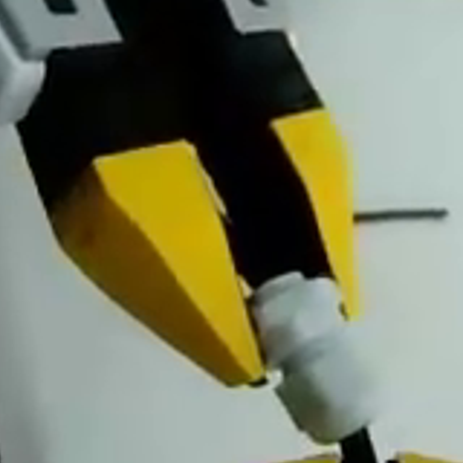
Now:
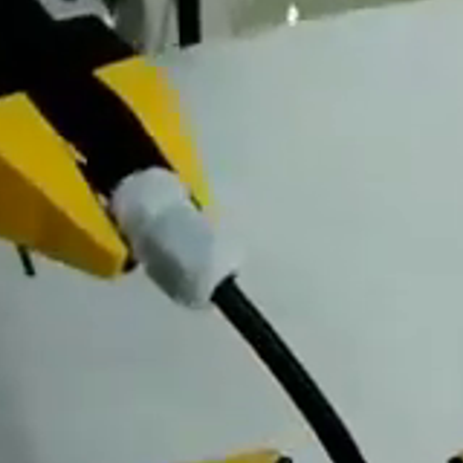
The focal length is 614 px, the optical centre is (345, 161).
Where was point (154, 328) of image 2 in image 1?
hidden
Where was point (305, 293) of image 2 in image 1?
[379, 269]
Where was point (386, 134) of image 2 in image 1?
out of view
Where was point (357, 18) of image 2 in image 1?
out of view
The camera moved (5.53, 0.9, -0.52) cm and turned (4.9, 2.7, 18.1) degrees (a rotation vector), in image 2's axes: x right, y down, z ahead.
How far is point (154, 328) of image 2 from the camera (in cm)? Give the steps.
Match in image 1: hidden, so can't triangulate
Estimated depth ~ 35.0 cm
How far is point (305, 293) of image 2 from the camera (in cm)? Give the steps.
Match in image 1: (379, 269)
Lens distortion: small
Without the rotation = (379, 269) rotated by (-4.9, -2.7, -18.1) degrees = (391, 311)
Disparity in x = 391 - 305 = 86 px
Pixels from centre = 391 - 345 = 46 px
Depth = (focal length * move right - pixels from centre * move ahead) / disparity = (614 * 5.53 - 46 * (-0.52)) / 86 = (3395.42 - (-23.92)) / 86 = 3419.34 / 86 = 39.8 cm
